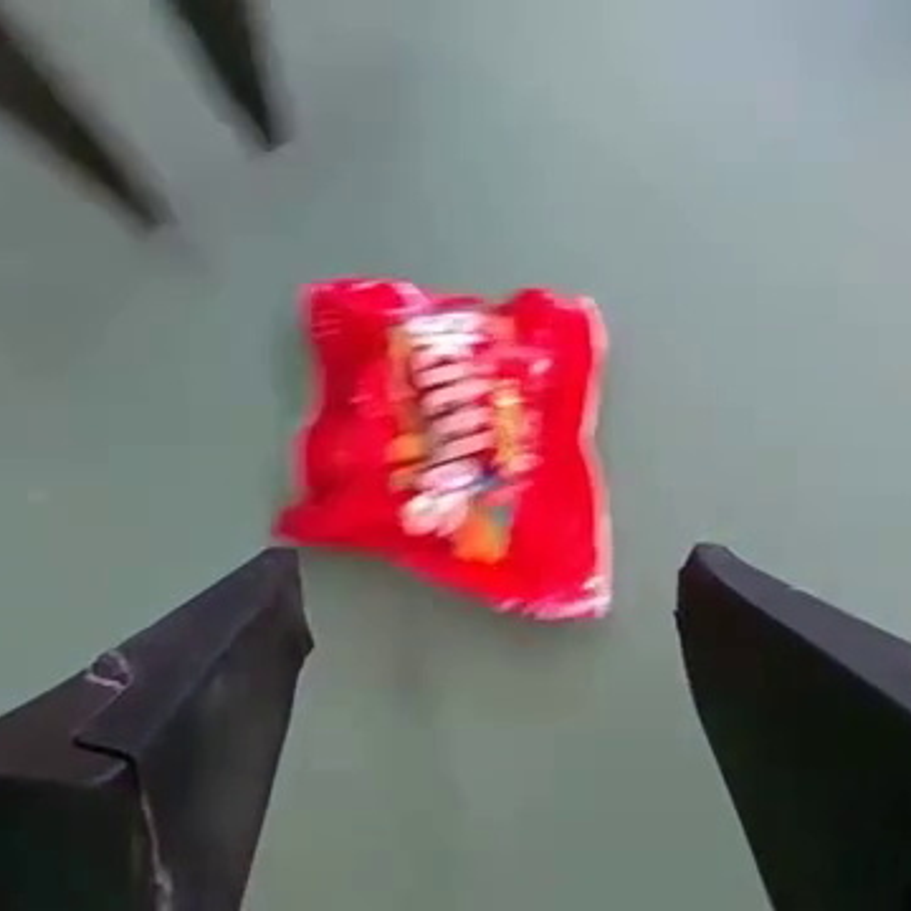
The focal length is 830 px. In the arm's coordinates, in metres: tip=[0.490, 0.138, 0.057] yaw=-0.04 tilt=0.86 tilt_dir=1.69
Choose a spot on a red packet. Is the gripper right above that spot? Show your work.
Red packet: at (454, 444)
Where the gripper would land: (539, 692)
Error right in the image ≈ -0.013 m
Error up in the image ≈ 0.046 m
Image right, in the arm's axes = (cos(yaw), sin(yaw)) = (cos(-0.04), sin(-0.04)) = (0.999, -0.040)
Image up, in the arm's axes = (-sin(yaw), cos(yaw)) = (0.040, 0.999)
Move = error right × image right + error up × image up = -0.013 × (0.999, -0.040) + 0.046 × (0.040, 0.999) = (-0.011, 0.046) m
Target = tip + move = (0.490, 0.138) + (-0.011, 0.046) = (0.479, 0.184) m
Length of the move = √((-0.011)² + 0.046²) = 0.047 m
Lined up (within 0.02 m)? 0.047 ≥ 0.02, so no
